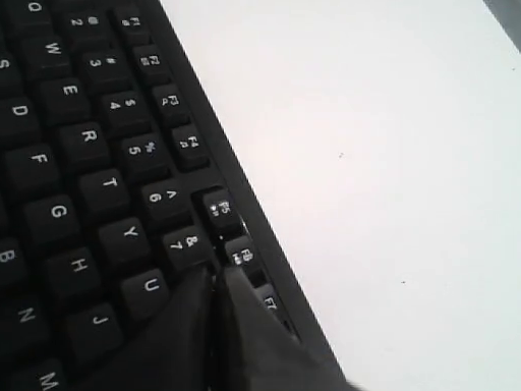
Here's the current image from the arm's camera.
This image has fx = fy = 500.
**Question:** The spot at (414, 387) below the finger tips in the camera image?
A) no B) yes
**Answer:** B

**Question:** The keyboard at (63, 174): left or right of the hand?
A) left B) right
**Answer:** A

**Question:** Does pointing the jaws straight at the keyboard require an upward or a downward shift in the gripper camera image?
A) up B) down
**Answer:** A

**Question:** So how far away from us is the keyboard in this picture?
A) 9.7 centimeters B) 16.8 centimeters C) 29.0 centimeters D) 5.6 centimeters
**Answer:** B

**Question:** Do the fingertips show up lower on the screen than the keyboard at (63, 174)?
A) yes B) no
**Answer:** A

